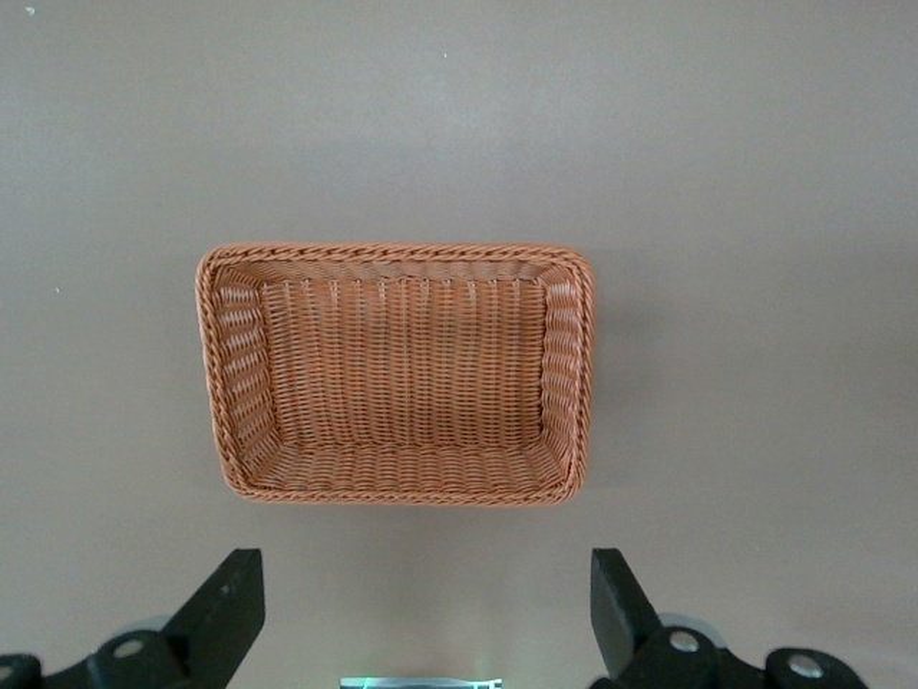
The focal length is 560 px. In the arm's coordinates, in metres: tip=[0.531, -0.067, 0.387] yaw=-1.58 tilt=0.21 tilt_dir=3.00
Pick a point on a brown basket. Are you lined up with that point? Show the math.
Brown basket: at (416, 373)
Spot straight below the gripper: (462, 300)
Error right in the picture ≈ -0.047 m
Error up in the picture ≈ -0.073 m
Picture right, in the arm's axes = (cos(yaw), sin(yaw)) = (cos(-1.58), sin(-1.58)) = (-0.009, -1.000)
Picture up, in the arm's axes = (-sin(yaw), cos(yaw)) = (1.000, -0.009)
Move = error right · picture right + error up · picture up = -0.047 · (-0.009, -1.000) + (-0.073) · (1.000, -0.009) = (-0.073, 0.048) m
Goal = tip + move = (0.531, -0.067) + (-0.073, 0.048) = (0.458, -0.019) m
Length of the move = √((-0.073)² + 0.048²) = 0.087 m
Lined up (within 0.02 m)? 0.087 ≥ 0.02, so no
